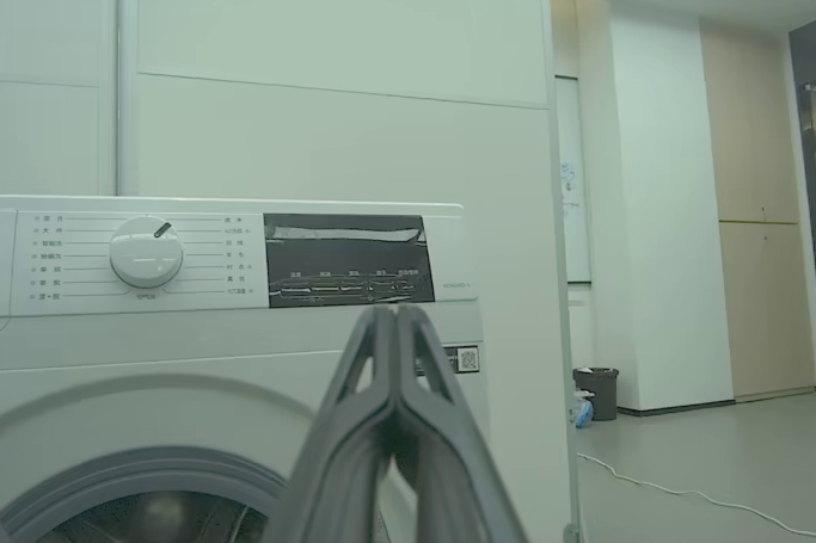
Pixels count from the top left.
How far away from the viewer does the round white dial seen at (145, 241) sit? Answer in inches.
16.7 inches
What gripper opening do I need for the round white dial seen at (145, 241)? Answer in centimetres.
5.0 centimetres
